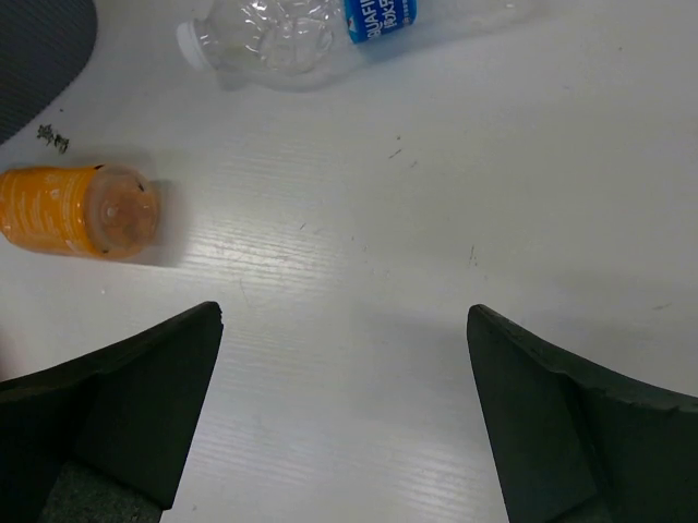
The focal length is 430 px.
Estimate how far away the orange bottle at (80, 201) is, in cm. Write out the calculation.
Actual span: about 5.4 cm
Edges: (80, 167), (80, 256)
Apparent span = 256 - 167 = 89 px
Distance from the camera = focal length * actual span / apparent span = 430 * 5.4 / 89 = 26.1 cm
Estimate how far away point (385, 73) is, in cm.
29.7
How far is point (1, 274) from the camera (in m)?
0.318
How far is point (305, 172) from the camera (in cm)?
29.8
